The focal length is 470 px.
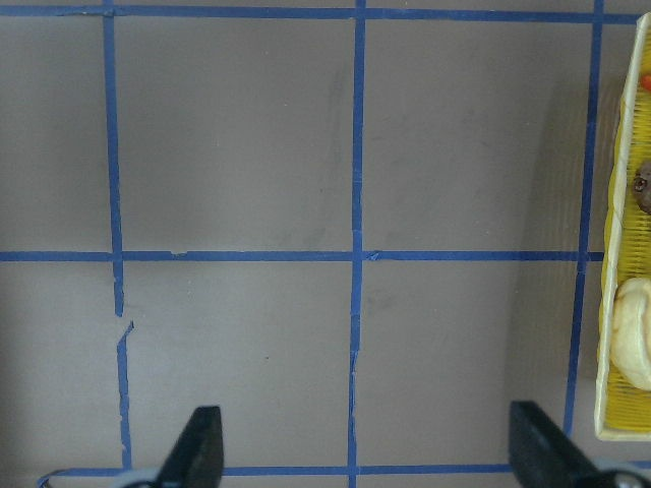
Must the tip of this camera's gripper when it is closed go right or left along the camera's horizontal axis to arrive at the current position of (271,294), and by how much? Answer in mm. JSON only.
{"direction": "left", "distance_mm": 70}

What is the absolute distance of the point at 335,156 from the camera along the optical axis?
474 millimetres

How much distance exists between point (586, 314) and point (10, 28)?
64.8 centimetres

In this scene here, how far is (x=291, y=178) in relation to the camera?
476 millimetres

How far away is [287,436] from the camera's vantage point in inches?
19.97

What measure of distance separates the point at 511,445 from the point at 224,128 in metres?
0.401

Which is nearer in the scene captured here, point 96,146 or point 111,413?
point 96,146

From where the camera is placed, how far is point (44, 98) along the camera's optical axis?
1.512 ft

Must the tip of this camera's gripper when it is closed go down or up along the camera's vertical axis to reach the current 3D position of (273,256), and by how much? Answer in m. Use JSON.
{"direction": "up", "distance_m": 0.047}

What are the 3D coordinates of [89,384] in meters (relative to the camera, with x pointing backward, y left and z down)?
(-0.495, 0.250, 0.146)

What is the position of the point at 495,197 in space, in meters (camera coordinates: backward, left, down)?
(-0.483, -0.173, -0.049)

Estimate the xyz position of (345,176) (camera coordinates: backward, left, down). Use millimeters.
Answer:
(-477, -19, -70)

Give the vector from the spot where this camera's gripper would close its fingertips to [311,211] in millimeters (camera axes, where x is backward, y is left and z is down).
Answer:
(-320, 27, -92)

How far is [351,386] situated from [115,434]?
25.6 cm

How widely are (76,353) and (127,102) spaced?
263 mm

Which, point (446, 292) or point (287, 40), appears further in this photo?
point (446, 292)

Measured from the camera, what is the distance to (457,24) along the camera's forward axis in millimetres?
462

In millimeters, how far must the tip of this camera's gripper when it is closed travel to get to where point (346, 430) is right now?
375

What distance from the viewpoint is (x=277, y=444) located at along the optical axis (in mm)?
508

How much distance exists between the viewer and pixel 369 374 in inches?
19.75

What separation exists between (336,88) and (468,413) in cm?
36.8

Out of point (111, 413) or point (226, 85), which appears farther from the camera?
point (111, 413)

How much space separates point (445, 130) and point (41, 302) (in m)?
0.447

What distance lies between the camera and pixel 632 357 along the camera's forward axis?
451 millimetres

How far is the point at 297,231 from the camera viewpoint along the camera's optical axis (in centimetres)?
48.2
